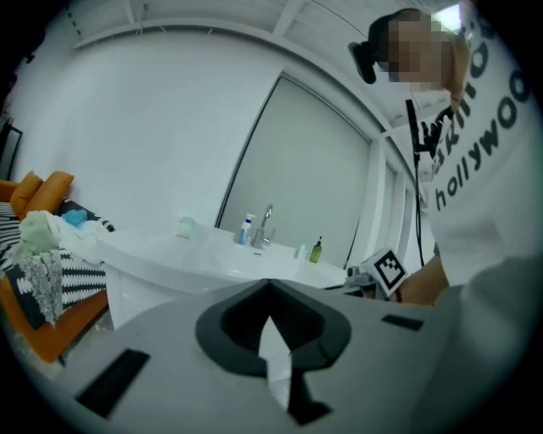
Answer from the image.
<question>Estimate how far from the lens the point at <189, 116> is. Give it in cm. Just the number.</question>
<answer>63.1</answer>
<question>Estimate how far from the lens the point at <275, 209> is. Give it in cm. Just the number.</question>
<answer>104.3</answer>
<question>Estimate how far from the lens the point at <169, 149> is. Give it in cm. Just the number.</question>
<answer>60.4</answer>
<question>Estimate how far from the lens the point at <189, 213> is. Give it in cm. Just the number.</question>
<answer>66.0</answer>
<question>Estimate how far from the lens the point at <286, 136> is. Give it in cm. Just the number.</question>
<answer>105.6</answer>
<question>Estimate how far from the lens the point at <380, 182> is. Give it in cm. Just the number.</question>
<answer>135.0</answer>
